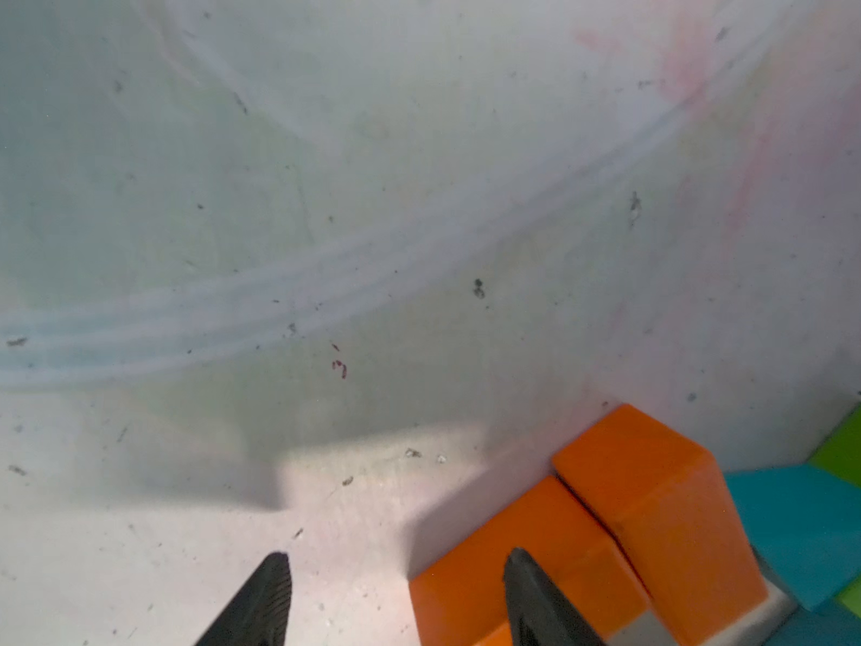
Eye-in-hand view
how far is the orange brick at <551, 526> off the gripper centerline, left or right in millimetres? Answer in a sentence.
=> I'd say 45 millimeters to the right.
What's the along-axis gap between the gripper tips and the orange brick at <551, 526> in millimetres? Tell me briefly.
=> 10 millimeters.
